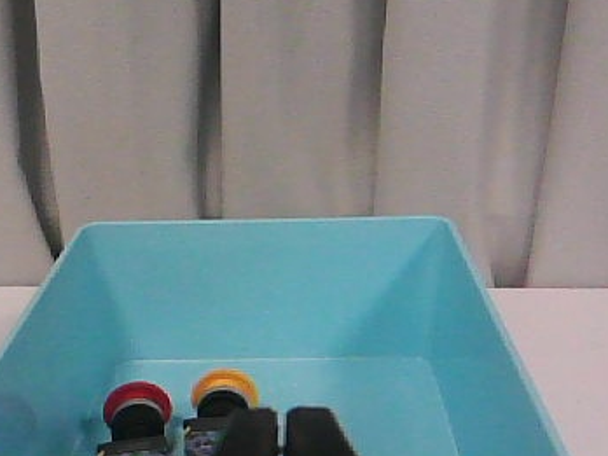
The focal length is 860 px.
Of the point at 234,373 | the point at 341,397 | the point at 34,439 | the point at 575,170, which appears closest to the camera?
the point at 34,439

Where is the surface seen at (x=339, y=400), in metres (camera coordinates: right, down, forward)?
(0.022, 0.106, 0.523)

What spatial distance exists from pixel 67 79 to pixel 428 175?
26.8cm

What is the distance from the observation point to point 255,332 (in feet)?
1.85

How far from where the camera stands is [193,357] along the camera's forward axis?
1.864 ft

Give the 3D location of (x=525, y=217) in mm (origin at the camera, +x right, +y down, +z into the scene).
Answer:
(169, -8, 667)

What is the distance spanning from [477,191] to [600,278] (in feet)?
0.41

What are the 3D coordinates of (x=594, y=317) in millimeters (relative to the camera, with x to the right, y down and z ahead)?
(211, 65, 632)

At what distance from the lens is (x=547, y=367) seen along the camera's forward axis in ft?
1.87

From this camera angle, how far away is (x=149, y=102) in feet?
2.00

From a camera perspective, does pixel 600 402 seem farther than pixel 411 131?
No

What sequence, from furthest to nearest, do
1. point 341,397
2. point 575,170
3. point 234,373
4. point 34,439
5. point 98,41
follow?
point 575,170 > point 98,41 > point 341,397 > point 234,373 > point 34,439

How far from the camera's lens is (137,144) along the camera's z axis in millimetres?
625

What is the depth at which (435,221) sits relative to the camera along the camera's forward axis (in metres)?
0.54

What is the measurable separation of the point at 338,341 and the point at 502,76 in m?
0.22

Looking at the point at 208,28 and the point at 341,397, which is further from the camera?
the point at 208,28

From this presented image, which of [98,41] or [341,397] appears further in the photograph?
[98,41]

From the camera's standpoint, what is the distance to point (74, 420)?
18.93 inches

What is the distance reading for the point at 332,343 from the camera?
0.57 meters

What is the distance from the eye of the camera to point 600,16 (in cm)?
58.4

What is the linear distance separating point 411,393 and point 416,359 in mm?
40

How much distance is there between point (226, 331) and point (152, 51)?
0.20 metres

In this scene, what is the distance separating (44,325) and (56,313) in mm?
21
